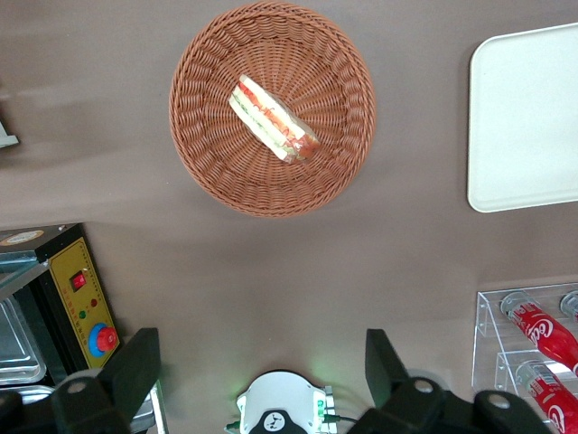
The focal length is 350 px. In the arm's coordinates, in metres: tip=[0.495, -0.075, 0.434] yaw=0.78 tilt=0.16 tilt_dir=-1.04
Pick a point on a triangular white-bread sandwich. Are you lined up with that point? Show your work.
Triangular white-bread sandwich: pixel (275, 126)
Spot straight below the gripper: (292, 170)
Gap right in the image ~ -0.018 m
Gap up in the image ~ 0.074 m
Image right, in the arm's axes = (cos(yaw), sin(yaw)) = (cos(0.78), sin(0.78)) = (0.711, 0.703)
Image up, in the arm's axes = (-sin(yaw), cos(yaw)) = (-0.703, 0.711)
Move = gap right * image right + gap up * image up = -0.018 * (0.711, 0.703) + 0.074 * (-0.703, 0.711) = (-0.065, 0.040) m
Target = tip + move = (0.495, -0.075) + (-0.065, 0.040) = (0.430, -0.035) m
Distance to move = sqrt((-0.065)**2 + 0.040**2) = 0.076 m
Lined up (within 0.02 m)? 0.076 >= 0.02, so no
